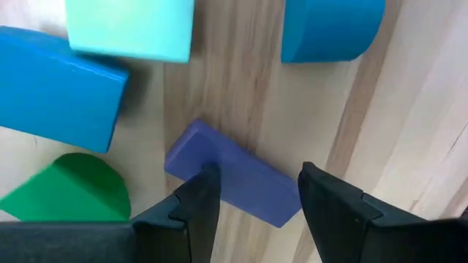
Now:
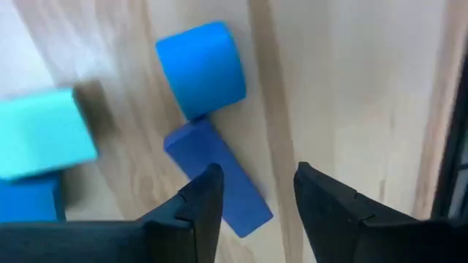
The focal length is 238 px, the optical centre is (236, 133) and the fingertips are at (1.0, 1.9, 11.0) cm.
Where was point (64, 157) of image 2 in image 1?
[151, 47]
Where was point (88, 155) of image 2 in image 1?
[180, 55]
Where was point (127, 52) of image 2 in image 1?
out of view
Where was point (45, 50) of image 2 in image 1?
out of view
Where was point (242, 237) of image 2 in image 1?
[277, 226]
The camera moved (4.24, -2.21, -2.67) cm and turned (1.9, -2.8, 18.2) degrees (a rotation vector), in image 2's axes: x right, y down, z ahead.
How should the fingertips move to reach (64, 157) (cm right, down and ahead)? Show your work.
Match in image 1: (151, 47)
Lens distortion: small
Corrected for the turn = (151, 47) rotated by (-1.9, 2.8, -18.2) degrees = (144, 85)
Shift in x = 144 − 64 = 80 px
Pixels from centre = 144 − 236 = -92 px
Depth = (focal length × move right − pixels from centre × move ahead) ÷ shift = (238 × 4.24 − (-92) × (-2.67)) ÷ 80 = (1009.12 − 245.64) ÷ 80 = 763.48 ÷ 80 = 9.5 cm
Right of the camera = (x − centre x) × depth ÷ focal length = (64 − 236) × 9.5 ÷ 238 = -6.9 cm
Down from the camera = (y − centre y) × depth ÷ focal length = (157 − 133) × 9.5 ÷ 238 = 1.0 cm
Offset = (right, down, depth) − fingertips = (-6.9, 1.0, 9.5) − (1.0, 1.9, 11.0) = (-7.9, -0.9, -1.5) cm
Is that point where the fingertips would close? no
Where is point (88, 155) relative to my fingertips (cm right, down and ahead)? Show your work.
Match in image 1: (180, 55)
Lens distortion: small
Corrected for the turn = (180, 55) rotated by (-1.9, 2.8, -18.2) degrees = (173, 83)
Shift in x = 173 − 88 = 85 px
Pixels from centre = 173 − 236 = -63 px
Depth = (focal length × move right − pixels from centre × move ahead) ÷ shift = (238 × 4.24 − (-63) × (-2.67)) ÷ 85 = (1009.12 − 168.21) ÷ 85 = 840.91 ÷ 85 = 9.9 cm
Right of the camera = (x − centre x) × depth ÷ focal length = (88 − 236) × 9.9 ÷ 238 = -6.2 cm
Down from the camera = (y − centre y) × depth ÷ focal length = (155 − 133) × 9.9 ÷ 238 = 0.9 cm
Offset = (right, down, depth) − fingertips = (-6.2, 0.9, 9.9) − (1.0, 1.9, 11.0) = (-7.2, -1.0, -1.1) cm
Is that point where the fingertips would close? no
